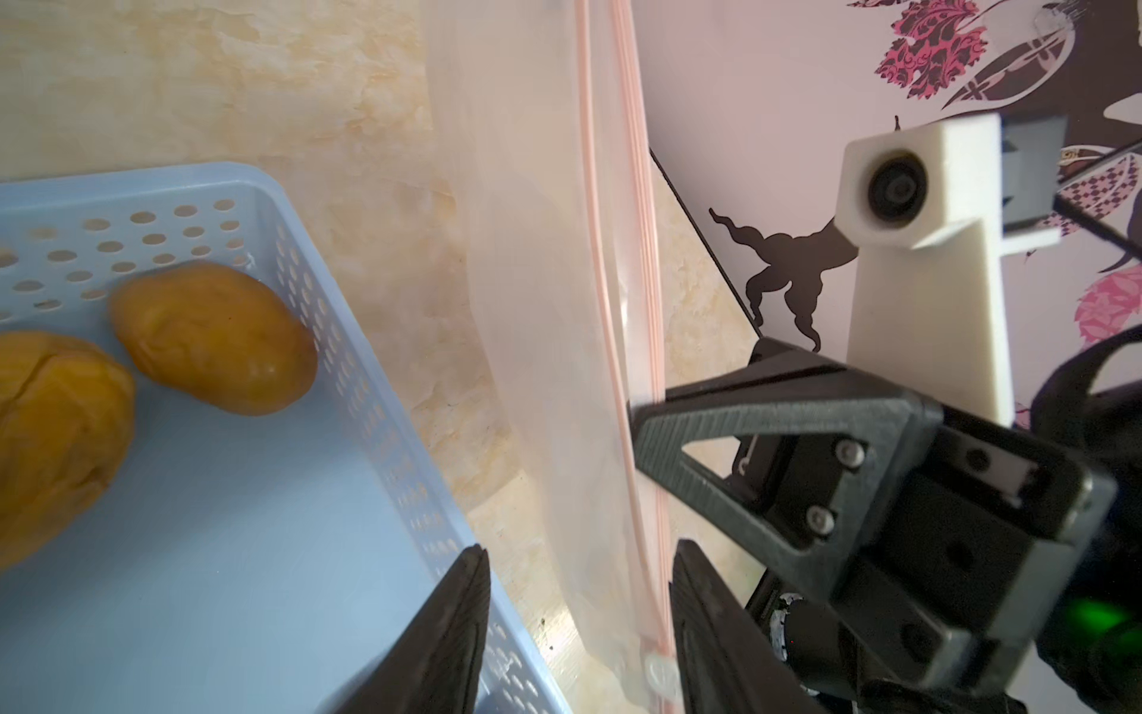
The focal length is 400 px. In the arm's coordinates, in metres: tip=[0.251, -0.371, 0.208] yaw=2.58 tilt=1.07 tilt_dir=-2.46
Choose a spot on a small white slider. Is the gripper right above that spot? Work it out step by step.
Small white slider: at (657, 671)
Going straight down, the gripper lands at: (411, 575)
Error right in the image ≈ 0.051 m
Error up in the image ≈ -0.026 m
Image right, in the arm's axes = (cos(yaw), sin(yaw)) = (cos(2.58), sin(2.58)) = (-0.846, 0.533)
Image up, in the arm's axes = (-sin(yaw), cos(yaw)) = (-0.533, -0.846)
Move = error right × image right + error up × image up = 0.051 × (-0.846, 0.533) + (-0.026) × (-0.533, -0.846) = (-0.029, 0.049) m
New position = tip + move = (0.251, -0.371) + (-0.029, 0.049) = (0.222, -0.322) m
Distance to move = √((-0.029)² + 0.049²) = 0.057 m
Lined up (within 0.02 m)? 0.057 ≥ 0.02, so no
